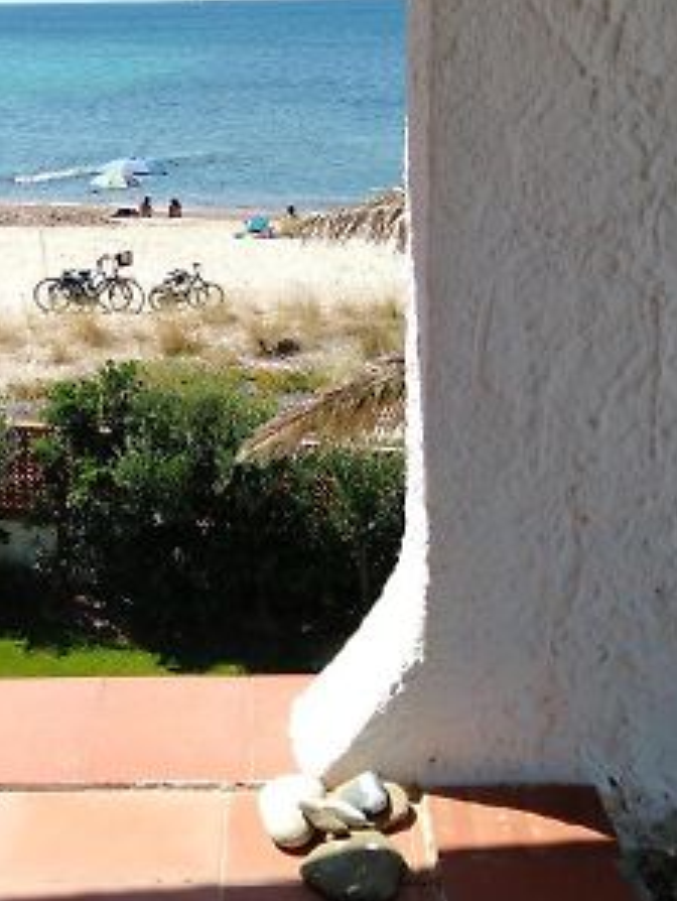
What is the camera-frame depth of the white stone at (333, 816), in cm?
248.2
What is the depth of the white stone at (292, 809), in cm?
255.3
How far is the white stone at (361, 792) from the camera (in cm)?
252.6
